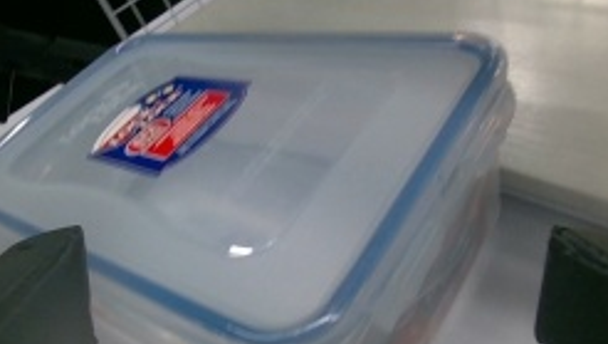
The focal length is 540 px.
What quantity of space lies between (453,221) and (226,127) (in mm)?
78

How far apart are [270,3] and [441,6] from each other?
13.7 centimetres

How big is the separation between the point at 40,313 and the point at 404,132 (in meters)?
0.10

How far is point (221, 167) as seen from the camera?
16.0 centimetres

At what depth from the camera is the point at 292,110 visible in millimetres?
171

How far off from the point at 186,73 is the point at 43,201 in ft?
0.25

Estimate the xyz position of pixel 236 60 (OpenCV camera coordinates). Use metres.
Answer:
(-0.027, -0.043, 0.210)

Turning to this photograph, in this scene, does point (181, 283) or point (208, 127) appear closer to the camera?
point (181, 283)

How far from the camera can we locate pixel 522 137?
0.680ft

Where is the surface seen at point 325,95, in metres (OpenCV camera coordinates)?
(0.006, -0.024, 0.172)

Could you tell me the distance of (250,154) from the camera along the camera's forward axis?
0.525 feet

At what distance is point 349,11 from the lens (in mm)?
342

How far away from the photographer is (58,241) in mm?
85

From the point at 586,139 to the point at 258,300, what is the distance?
139 millimetres

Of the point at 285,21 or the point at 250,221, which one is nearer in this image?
the point at 250,221

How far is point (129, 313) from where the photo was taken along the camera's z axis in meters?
0.14

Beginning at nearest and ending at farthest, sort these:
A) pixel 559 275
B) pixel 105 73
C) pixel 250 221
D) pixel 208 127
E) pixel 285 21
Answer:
pixel 559 275 < pixel 250 221 < pixel 208 127 < pixel 105 73 < pixel 285 21

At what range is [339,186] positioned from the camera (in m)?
0.14

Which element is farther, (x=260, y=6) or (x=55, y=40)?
(x=260, y=6)

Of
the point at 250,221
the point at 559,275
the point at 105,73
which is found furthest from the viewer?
the point at 105,73

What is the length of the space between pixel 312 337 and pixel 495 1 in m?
0.24

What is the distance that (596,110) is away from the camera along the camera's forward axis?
0.676ft

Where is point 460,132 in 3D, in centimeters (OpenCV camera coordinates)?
(4.0, -1.0, 14.2)
